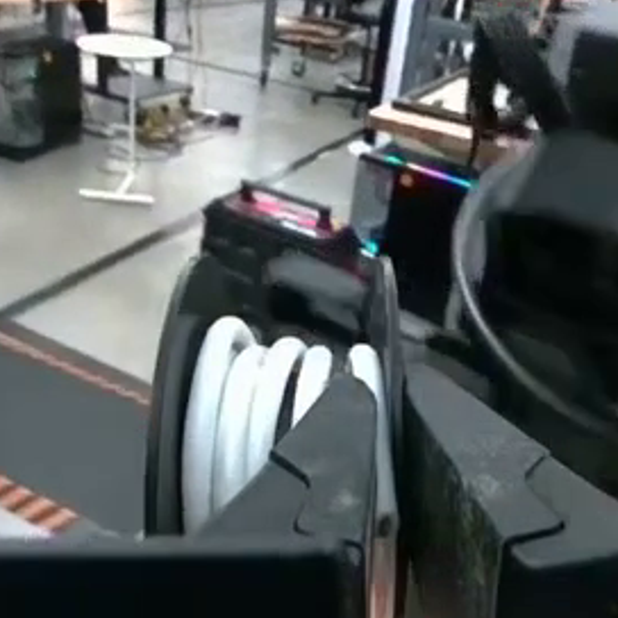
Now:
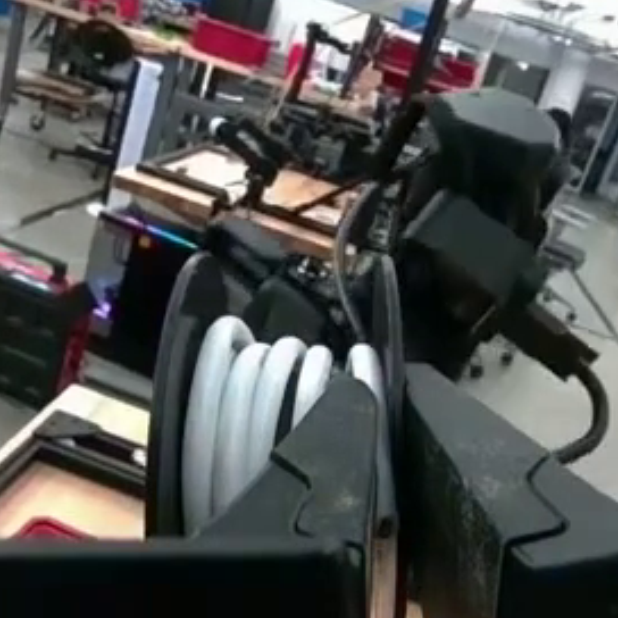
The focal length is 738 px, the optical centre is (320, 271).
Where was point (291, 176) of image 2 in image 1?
hidden
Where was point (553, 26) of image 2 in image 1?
out of view
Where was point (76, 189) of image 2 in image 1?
[339, 130]
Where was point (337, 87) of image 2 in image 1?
out of view
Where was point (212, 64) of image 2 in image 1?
out of view
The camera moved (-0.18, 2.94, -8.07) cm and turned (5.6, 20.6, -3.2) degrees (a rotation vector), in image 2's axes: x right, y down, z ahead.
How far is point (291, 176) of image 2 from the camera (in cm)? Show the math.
Same point in image 1: hidden, so can't triangulate
Depth ~ 290.0 cm
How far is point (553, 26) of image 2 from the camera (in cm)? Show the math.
Same point in image 1: out of view, so can't triangulate
Depth ~ 522.9 cm
